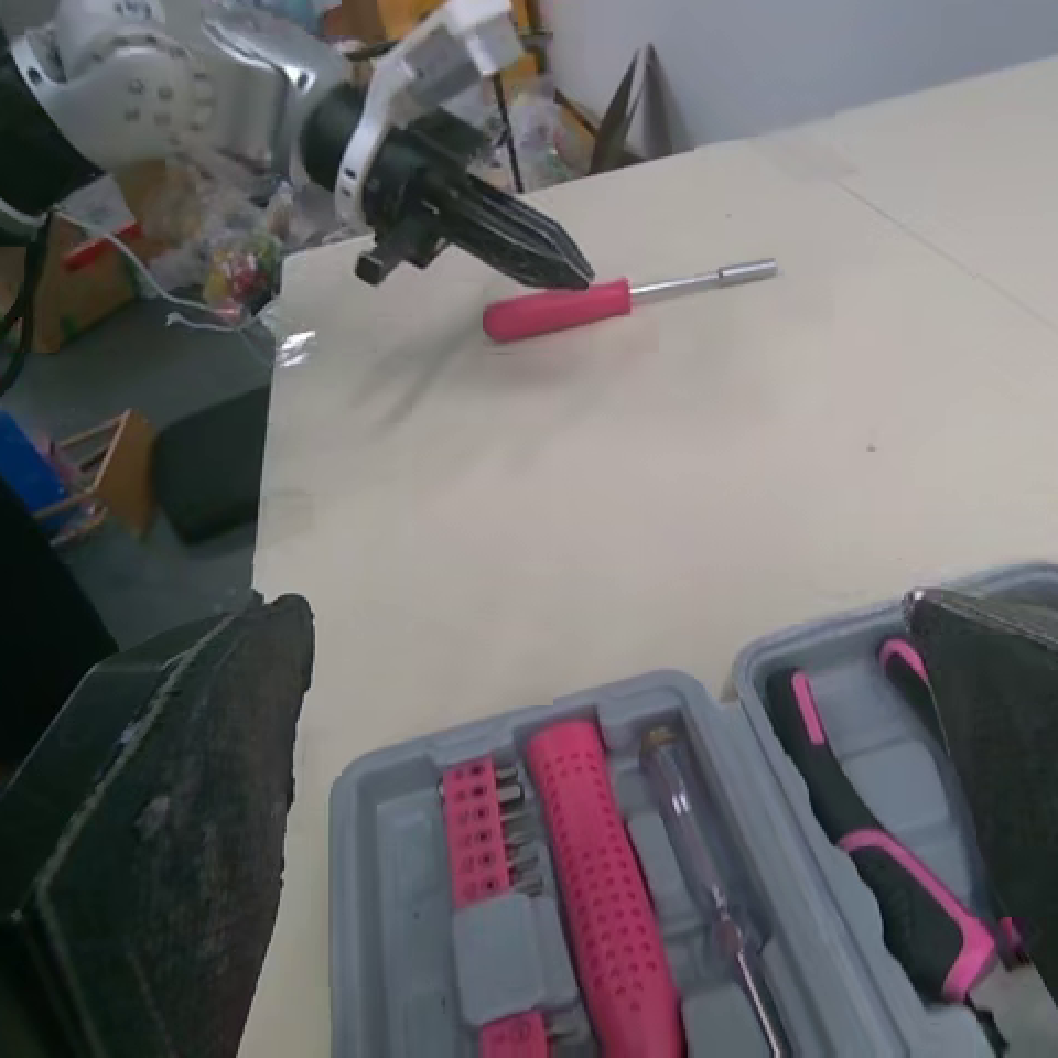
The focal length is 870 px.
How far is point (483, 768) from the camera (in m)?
0.262
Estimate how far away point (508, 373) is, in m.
0.469
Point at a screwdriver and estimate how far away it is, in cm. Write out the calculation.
Position in the image: (576, 307)
Edges: (482, 326), (770, 260)
Span in the image = √((770 - 482)² + (326 - 260)²) = 295 px
Physical span ≈ 17.1 cm
Distance from the camera = focal length × physical span / span in the image = 870 × 17.1 / 295 = 50.4 cm
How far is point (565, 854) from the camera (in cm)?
23.5
